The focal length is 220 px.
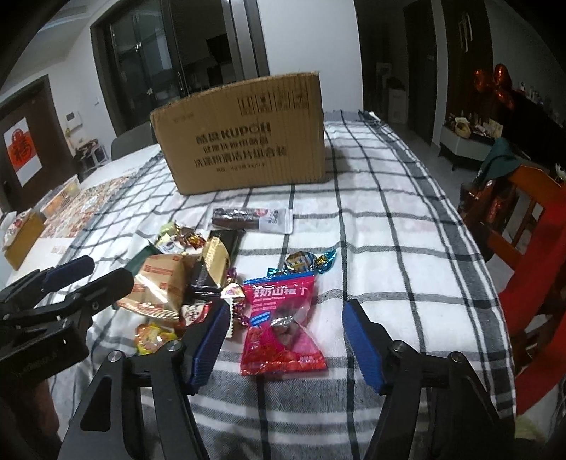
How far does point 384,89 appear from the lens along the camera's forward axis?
2.49 metres

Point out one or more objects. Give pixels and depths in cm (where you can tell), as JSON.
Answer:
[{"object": "pink bag", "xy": [281, 318], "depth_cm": 14.3}, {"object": "long dark snack bar", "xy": [253, 218], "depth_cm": 23.6}, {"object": "red-draped wooden chair", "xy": [534, 226]}]

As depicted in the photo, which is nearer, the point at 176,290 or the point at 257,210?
the point at 176,290

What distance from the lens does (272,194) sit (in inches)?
11.41

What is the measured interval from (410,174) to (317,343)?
0.29 m

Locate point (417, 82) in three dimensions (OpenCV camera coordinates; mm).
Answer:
(1809, -2227, 1982)

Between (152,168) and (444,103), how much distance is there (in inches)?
105.06

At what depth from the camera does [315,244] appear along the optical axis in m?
0.21

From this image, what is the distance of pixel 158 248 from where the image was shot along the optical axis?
232 mm

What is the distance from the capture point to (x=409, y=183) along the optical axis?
0.27 metres

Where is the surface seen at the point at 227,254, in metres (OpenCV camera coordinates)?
(-0.057, 0.010, 0.207)

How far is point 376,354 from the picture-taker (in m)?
0.07

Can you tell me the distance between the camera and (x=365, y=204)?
0.817ft

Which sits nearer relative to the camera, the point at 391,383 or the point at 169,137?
the point at 391,383

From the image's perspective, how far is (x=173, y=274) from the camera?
0.17 metres

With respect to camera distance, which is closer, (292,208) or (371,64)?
(292,208)

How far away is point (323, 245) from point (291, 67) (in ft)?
4.58

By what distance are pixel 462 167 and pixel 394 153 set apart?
88.38 inches
